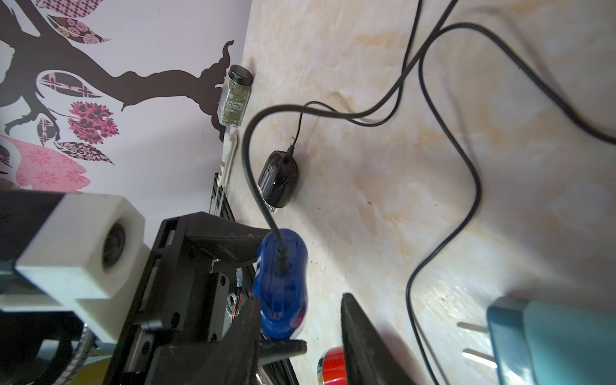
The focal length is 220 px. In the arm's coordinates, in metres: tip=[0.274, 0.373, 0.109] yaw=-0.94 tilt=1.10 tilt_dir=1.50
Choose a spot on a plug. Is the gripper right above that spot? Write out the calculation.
Plug: pixel (282, 260)
Going straight down, the gripper lands at: (418, 277)
Offset right in the image ≈ -0.023 m
Offset up in the image ≈ 0.016 m
Image right, in the arm's axes = (cos(yaw), sin(yaw)) = (cos(-0.94), sin(-0.94)) = (0.590, -0.808)
Image up, in the arm's axes = (-sin(yaw), cos(yaw)) = (0.808, 0.590)
Move = offset right × image right + offset up × image up = -0.023 × (0.590, -0.808) + 0.016 × (0.808, 0.590) = (-0.001, 0.028) m
Target = tip + move = (0.274, 0.373) + (-0.001, 0.028) = (0.273, 0.401) m
Distance to move = √((-0.001)² + 0.028²) = 0.028 m
Lined up (within 0.02 m)? 0.028 ≥ 0.02, so no
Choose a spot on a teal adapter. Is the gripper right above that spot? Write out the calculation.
Teal adapter: pixel (550, 339)
Going straight down, the gripper lands at: (418, 277)
Offset right in the image ≈ 0.062 m
Offset up in the image ≈ -0.006 m
Image right, in the arm's axes = (cos(yaw), sin(yaw)) = (cos(-0.94), sin(-0.94)) = (0.590, -0.808)
Image up, in the arm's axes = (-sin(yaw), cos(yaw)) = (0.808, 0.590)
Move = offset right × image right + offset up × image up = 0.062 × (0.590, -0.808) + (-0.006) × (0.808, 0.590) = (0.032, -0.054) m
Target = tip + move = (0.274, 0.373) + (0.032, -0.054) = (0.306, 0.319) m
Distance to move = √(0.032² + (-0.054)²) = 0.063 m
Lined up (within 0.02 m)? 0.063 ≥ 0.02, so no
